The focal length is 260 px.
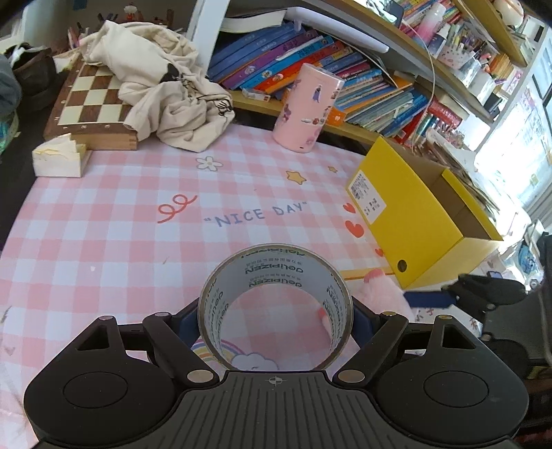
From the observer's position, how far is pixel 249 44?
0.423m

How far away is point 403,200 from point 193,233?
285 mm

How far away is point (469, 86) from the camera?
1.628 ft

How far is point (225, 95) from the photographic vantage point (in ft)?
1.277

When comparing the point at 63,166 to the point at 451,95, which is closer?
the point at 63,166

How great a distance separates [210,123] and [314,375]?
410mm

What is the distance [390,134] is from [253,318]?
0.720m

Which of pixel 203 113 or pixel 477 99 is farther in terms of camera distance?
pixel 477 99

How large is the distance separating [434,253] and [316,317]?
6.90 inches

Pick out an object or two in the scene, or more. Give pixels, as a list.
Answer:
- glossy tape ring (276, 306)

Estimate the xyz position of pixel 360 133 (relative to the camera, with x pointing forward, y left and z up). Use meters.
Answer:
(0.614, -0.219, 0.277)

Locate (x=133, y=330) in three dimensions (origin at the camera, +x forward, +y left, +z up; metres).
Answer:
(0.085, 0.056, -0.036)

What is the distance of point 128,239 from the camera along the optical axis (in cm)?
23.3

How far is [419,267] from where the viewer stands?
309 mm

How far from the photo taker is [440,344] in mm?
66

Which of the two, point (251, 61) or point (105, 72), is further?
point (251, 61)

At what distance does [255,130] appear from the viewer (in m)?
0.488

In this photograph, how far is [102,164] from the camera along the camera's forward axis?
0.283 meters
